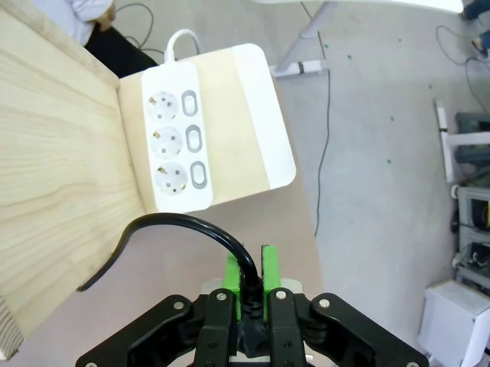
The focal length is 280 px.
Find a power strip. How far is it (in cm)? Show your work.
Location: (177, 141)
Opposite edges: (147, 141), (205, 133)
Size in pixels = √((205 - 147)² + (141 - 133)²) = 59 px
Actual size ≈ 6.9 cm
Depth = focal length × actual size / size in pixels = 280 × 6.9 / 59 = 32.7 cm
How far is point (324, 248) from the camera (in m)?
1.388
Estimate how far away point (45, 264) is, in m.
0.121
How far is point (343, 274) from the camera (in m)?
1.414
